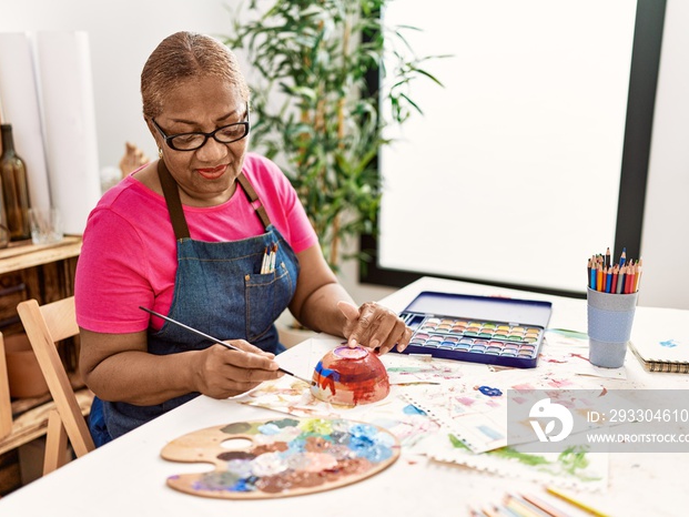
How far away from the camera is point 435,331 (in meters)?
1.42

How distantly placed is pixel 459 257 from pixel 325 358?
1.81m

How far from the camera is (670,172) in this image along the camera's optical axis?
2.25 m

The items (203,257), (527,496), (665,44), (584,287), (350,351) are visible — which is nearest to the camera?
(527,496)

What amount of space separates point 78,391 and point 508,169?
1.75 metres

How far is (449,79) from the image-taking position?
8.87 feet

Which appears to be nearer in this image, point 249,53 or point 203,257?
point 203,257

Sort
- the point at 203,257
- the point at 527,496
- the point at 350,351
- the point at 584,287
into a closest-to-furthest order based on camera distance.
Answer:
the point at 527,496 < the point at 350,351 < the point at 203,257 < the point at 584,287

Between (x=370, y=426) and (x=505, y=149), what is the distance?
73.4 inches

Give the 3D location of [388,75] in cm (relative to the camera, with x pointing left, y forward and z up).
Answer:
(-18, 281, 75)

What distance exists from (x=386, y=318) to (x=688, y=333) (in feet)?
2.11

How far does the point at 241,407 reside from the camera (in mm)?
1107

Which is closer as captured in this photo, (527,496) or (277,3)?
(527,496)

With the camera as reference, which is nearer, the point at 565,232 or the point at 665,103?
the point at 665,103

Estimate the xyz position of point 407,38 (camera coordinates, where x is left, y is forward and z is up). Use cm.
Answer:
(-26, 277, 89)

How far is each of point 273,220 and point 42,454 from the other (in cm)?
108

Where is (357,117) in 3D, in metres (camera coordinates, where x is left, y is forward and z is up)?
(-0.05, 2.60, 0.54)

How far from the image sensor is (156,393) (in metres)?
1.24

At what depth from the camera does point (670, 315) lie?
1.55m

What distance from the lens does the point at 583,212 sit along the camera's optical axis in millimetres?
2584

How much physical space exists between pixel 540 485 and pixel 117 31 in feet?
6.73

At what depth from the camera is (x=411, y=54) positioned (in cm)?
277

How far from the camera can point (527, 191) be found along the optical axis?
267 cm
